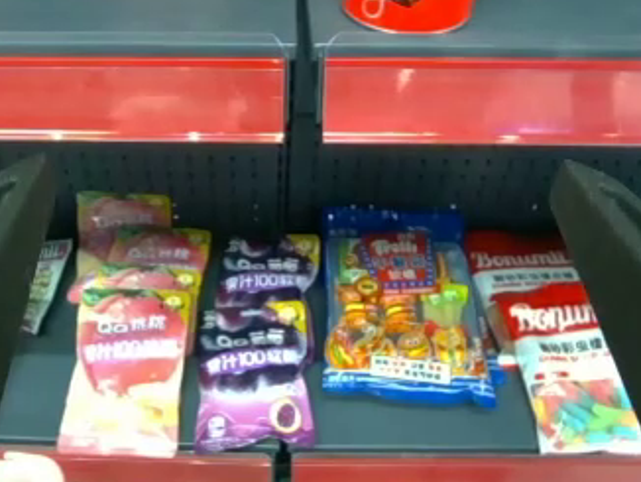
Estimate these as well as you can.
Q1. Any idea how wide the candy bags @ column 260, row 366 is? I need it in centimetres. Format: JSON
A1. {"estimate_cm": 11.8}

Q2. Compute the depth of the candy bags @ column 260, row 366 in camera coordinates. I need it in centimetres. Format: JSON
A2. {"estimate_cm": 62.4}

